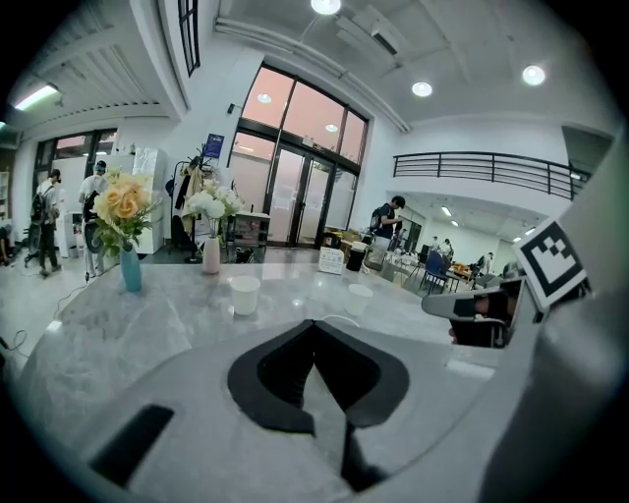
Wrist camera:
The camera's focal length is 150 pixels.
Of the spot at pixel <194, 279> and the spot at pixel <224, 145>, the lower depth value goes to the spot at pixel <194, 279>.
The distance from the camera to the spot at pixel <389, 169> is 4.5 meters.
Comparing how far the spot at pixel <422, 236> and the spot at pixel <293, 156> are from the camera, the farther is the spot at pixel <422, 236>.
Of the spot at pixel <200, 236> and the spot at pixel <442, 209>, the lower depth value goes to the spot at pixel <200, 236>.
The segment joining the spot at pixel <194, 279> and the spot at pixel <422, 236> has a length of 7.2 meters.
Going straight from the spot at pixel <389, 169> to the spot at pixel <200, 236> covers 5.8 meters.
The distance of the spot at pixel <293, 156> from the spot at pixel <442, 209> is about 5.4 meters.
